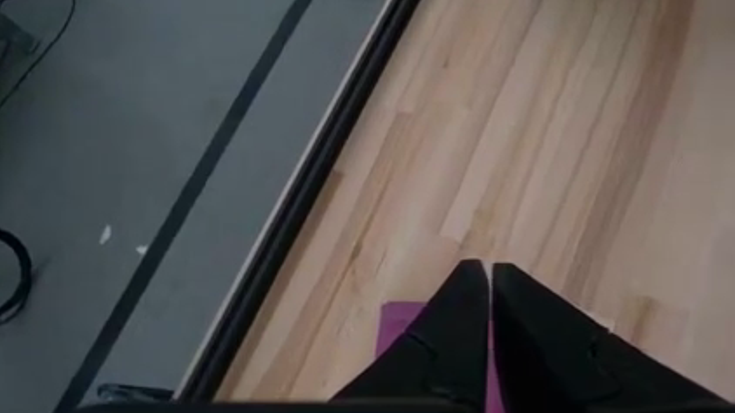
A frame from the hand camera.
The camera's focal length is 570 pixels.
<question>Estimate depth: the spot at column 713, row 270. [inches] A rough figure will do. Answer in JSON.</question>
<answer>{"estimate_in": 15}</answer>
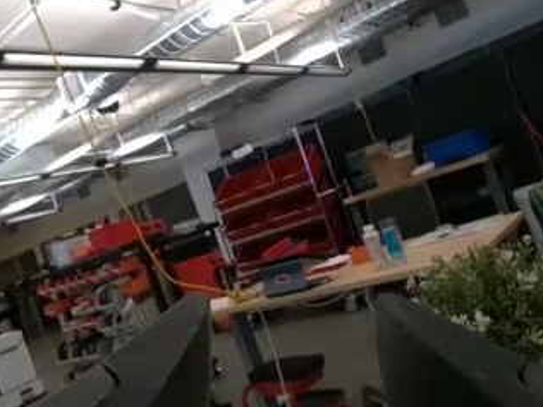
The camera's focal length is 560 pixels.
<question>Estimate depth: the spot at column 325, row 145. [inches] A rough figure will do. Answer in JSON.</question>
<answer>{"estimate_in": 212}</answer>
